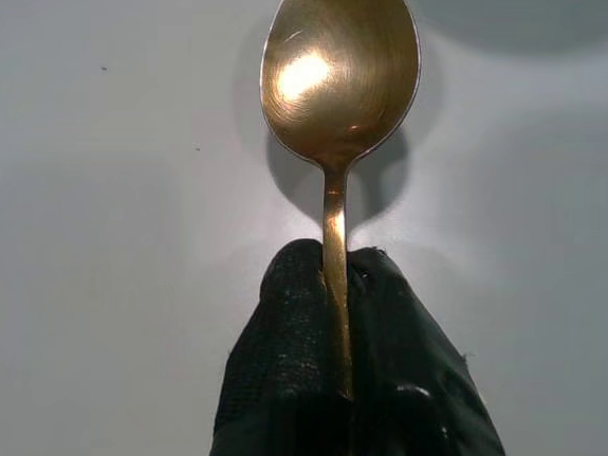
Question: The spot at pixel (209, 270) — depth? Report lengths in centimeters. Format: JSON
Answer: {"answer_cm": 12.0}

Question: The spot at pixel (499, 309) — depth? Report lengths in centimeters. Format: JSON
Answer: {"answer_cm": 10.7}

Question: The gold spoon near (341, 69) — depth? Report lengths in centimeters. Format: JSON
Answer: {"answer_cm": 11.0}

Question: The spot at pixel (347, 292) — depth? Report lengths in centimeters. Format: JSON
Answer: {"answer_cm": 8.5}

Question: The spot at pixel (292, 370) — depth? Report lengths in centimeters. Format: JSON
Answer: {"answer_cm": 6.1}

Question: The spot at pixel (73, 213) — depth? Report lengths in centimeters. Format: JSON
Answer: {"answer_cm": 12.7}

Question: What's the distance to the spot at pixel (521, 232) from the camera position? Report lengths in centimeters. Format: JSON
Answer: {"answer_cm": 11.2}

